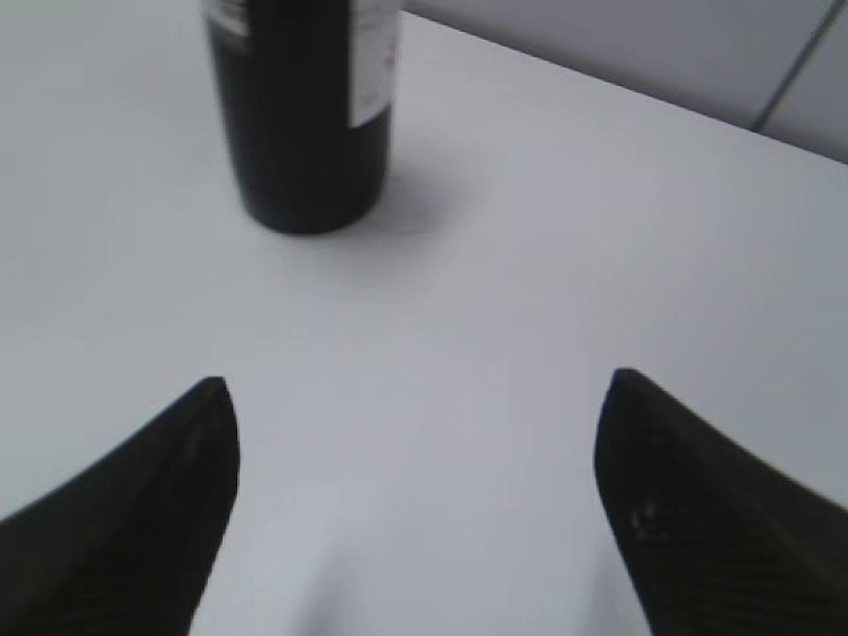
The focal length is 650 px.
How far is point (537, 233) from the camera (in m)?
0.23
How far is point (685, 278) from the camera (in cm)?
22.0
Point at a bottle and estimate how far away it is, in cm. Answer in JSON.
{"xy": [305, 66], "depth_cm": 17.4}
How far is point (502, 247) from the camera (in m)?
0.23
